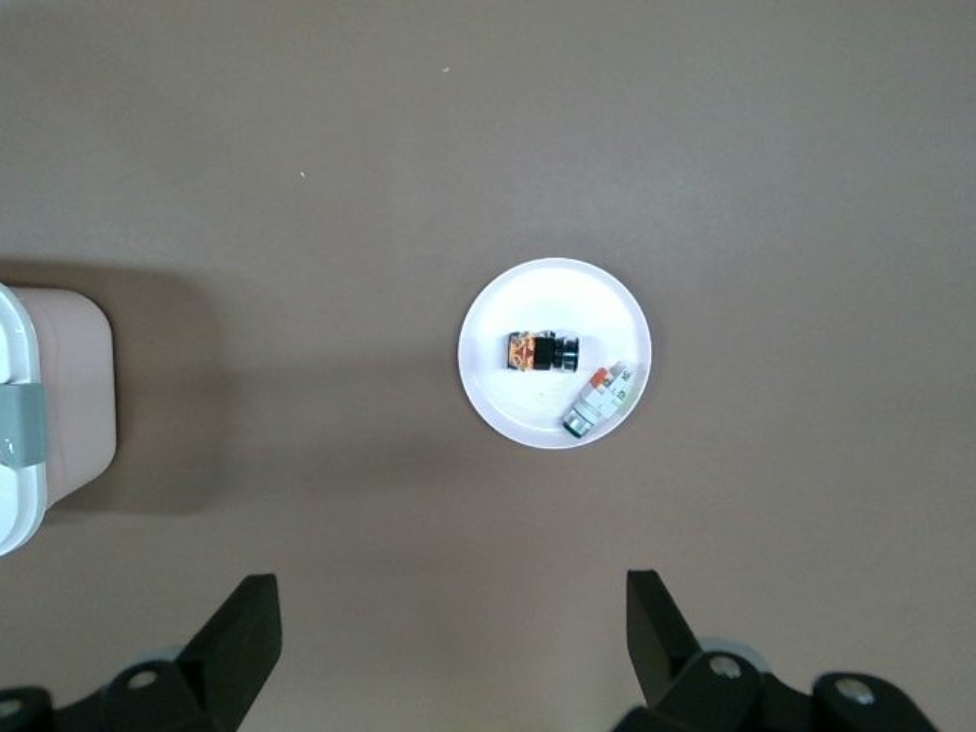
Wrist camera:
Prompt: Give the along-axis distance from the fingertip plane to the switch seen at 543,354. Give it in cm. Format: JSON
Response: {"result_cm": 39.5}

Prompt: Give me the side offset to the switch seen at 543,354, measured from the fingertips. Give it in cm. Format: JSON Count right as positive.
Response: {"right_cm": 6.3}

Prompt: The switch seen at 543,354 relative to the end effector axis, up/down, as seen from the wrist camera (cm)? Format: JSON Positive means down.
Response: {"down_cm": -2.7}

